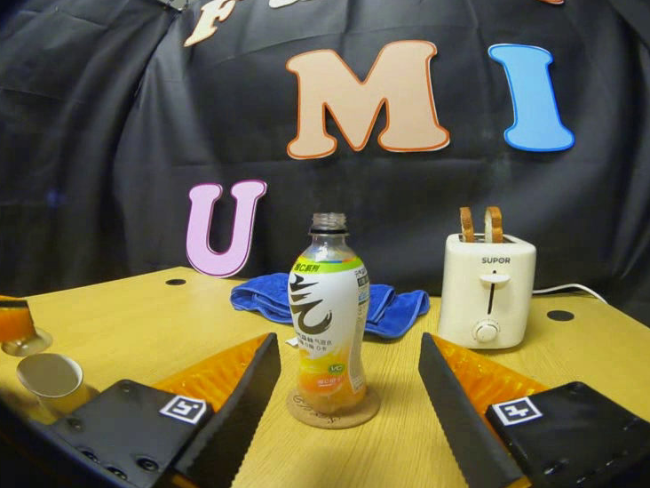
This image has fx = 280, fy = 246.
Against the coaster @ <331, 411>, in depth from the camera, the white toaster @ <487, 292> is farther.
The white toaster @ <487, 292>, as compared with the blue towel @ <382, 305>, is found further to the right in the image.
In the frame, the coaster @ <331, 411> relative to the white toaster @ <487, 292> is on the left.
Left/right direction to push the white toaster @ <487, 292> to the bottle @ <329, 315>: left.
